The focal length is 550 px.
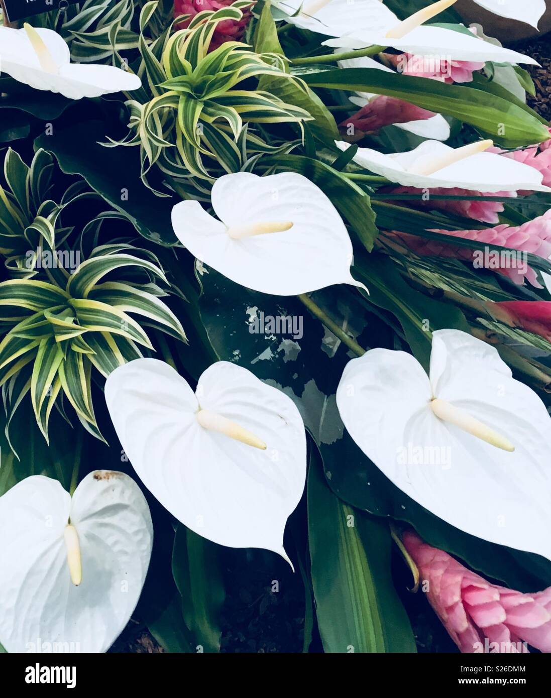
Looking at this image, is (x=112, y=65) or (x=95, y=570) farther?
(x=112, y=65)

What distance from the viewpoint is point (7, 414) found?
1.55 feet

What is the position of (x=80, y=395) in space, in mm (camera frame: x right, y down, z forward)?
(-154, 37, 433)

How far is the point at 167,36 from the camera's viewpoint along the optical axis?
1.67ft

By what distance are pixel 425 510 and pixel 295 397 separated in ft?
0.48

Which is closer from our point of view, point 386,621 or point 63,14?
point 386,621

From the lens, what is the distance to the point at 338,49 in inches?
23.4

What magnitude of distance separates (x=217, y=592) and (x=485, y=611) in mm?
212

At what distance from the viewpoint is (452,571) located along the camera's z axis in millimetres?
450

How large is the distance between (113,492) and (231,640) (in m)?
0.17

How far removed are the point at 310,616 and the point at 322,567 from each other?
0.05 meters

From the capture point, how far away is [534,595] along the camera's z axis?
444 millimetres

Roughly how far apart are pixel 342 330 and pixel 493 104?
27cm

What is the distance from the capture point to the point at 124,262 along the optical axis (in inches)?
17.7

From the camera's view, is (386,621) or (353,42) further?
(353,42)

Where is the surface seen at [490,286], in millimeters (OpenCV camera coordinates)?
(215, -62, 548)

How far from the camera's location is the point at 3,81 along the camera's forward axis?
467 millimetres

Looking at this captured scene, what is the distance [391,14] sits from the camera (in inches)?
23.3

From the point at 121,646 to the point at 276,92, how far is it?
1.68 feet

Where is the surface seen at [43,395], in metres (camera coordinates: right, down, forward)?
(-0.18, 0.04, 0.42)

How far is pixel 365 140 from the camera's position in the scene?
616 mm
